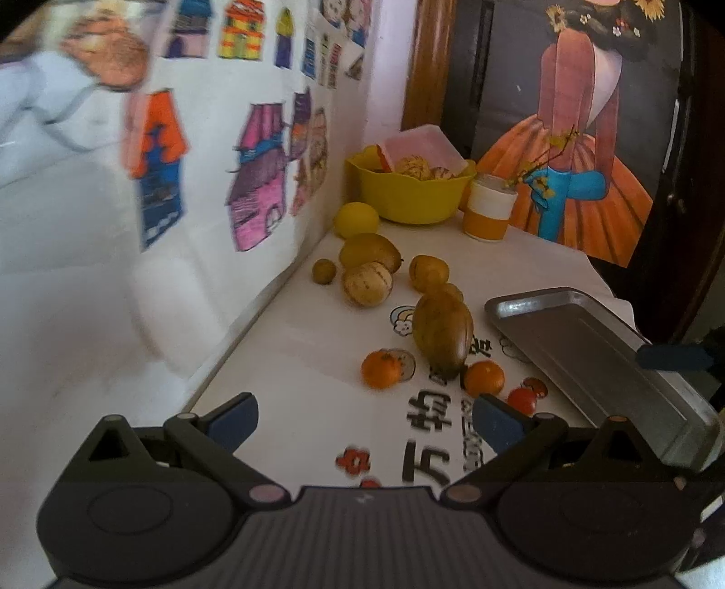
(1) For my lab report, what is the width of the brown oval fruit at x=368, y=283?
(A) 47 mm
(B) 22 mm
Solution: A
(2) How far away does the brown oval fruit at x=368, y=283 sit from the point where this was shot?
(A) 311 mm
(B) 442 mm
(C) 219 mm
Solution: A
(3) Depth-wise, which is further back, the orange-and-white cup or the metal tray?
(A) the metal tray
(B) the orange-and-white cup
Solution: B
